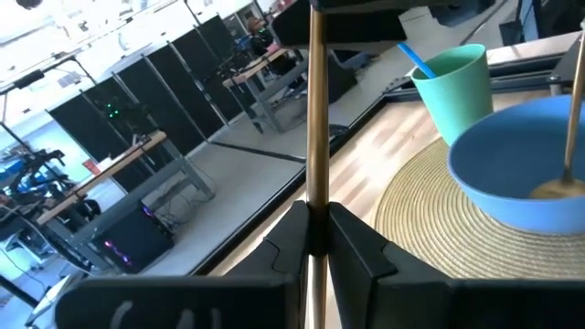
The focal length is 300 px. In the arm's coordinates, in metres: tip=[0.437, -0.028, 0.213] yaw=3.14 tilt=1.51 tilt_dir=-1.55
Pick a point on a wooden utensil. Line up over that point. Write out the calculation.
Wooden utensil: pixel (317, 118)
Going straight down, the gripper lands at: (321, 218)
Error right in the picture ≈ 0.014 m
Error up in the picture ≈ 0.009 m
Picture right, in the arm's axes = (cos(yaw), sin(yaw)) = (cos(3.14), sin(3.14)) = (-1.000, 0.002)
Picture up, in the arm's axes = (-sin(yaw), cos(yaw)) = (-0.002, -1.000)
Move = error right * picture right + error up * picture up = 0.014 * (-1.000, 0.002) + 0.009 * (-0.002, -1.000) = (-0.014, -0.009) m
Goal = tip + move = (0.437, -0.028) + (-0.014, -0.009) = (0.423, -0.037) m
Distance to move = sqrt((-0.014)^2 + (-0.009)^2) = 0.017 m
Lined up before moving (within 0.02 m)? 0.017 < 0.02, so yes
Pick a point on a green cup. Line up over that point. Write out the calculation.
Green cup: pixel (453, 87)
Going straight down, the gripper lands at: (321, 218)
Error right in the picture ≈ 0.164 m
Error up in the picture ≈ 0.260 m
Picture right, in the arm's axes = (cos(yaw), sin(yaw)) = (cos(3.14), sin(3.14)) = (-1.000, 0.002)
Picture up, in the arm's axes = (-sin(yaw), cos(yaw)) = (-0.002, -1.000)
Move = error right * picture right + error up * picture up = 0.164 * (-1.000, 0.002) + 0.260 * (-0.002, -1.000) = (-0.165, -0.260) m
Goal = tip + move = (0.437, -0.028) + (-0.165, -0.260) = (0.272, -0.288) m
Distance to move = sqrt((-0.165)^2 + (-0.260)^2) = 0.308 m
Lined up before moving (within 0.02 m)? 0.308 >= 0.02, so no
